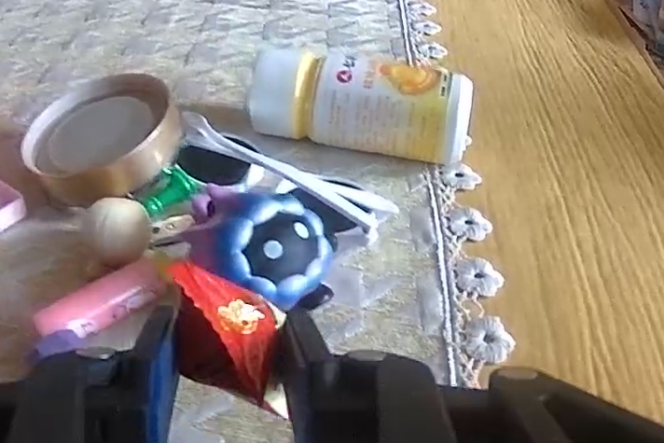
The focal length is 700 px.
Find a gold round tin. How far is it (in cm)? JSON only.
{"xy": [109, 146], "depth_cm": 31.2}
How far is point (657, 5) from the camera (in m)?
0.495
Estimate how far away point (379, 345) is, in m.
0.249
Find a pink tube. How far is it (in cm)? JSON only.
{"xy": [100, 305], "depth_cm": 25.2}
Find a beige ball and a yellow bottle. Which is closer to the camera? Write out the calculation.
Beige ball: pixel (116, 230), depth ≈ 27.0 cm
Yellow bottle: pixel (361, 104), depth ≈ 32.4 cm
Comparison: 27.0 < 32.4
Answer: beige ball
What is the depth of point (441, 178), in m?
0.332
